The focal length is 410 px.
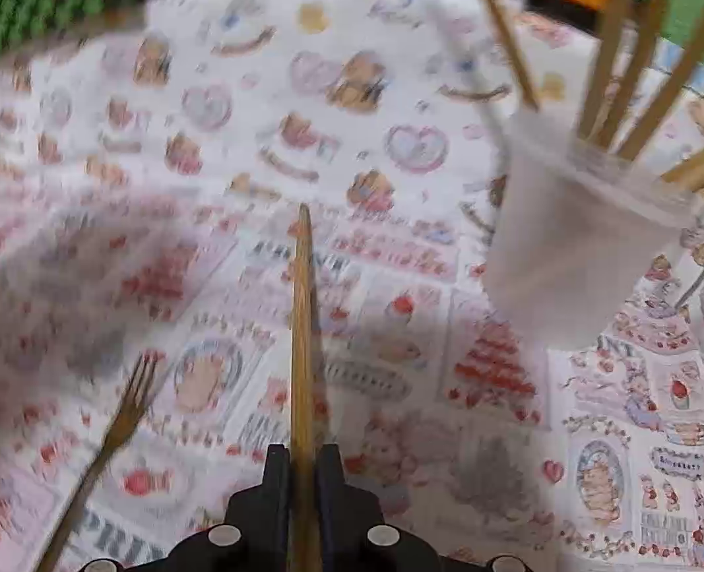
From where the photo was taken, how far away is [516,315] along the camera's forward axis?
0.640 ft

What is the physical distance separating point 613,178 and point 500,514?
0.13 meters

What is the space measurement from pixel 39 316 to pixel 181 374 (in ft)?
0.33

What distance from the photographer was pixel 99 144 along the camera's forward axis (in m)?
0.26

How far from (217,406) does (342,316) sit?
72 millimetres

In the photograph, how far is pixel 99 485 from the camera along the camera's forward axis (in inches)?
4.45

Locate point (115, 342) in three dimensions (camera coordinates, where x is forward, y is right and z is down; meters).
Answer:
(0.165, -0.110, 0.023)

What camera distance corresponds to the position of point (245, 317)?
184 mm

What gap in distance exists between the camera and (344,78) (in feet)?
0.69

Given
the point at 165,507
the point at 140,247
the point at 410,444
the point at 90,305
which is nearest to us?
the point at 165,507

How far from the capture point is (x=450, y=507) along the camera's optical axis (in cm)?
12.5

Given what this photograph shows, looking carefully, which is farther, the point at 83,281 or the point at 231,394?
the point at 83,281

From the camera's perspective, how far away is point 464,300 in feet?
0.68

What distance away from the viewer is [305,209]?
25.9 cm

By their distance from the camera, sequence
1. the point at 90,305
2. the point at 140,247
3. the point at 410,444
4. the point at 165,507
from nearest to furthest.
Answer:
1. the point at 165,507
2. the point at 410,444
3. the point at 90,305
4. the point at 140,247

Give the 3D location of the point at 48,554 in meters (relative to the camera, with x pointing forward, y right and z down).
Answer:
(0.088, -0.105, 0.091)

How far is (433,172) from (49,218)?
27.8cm

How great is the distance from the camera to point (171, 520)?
0.11 m

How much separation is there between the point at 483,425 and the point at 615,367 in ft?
0.32

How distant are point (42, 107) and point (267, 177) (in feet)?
0.66

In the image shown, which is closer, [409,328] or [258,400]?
[258,400]

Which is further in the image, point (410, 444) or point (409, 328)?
point (409, 328)

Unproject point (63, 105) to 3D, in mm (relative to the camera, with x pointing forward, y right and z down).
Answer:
(230, -210, -150)
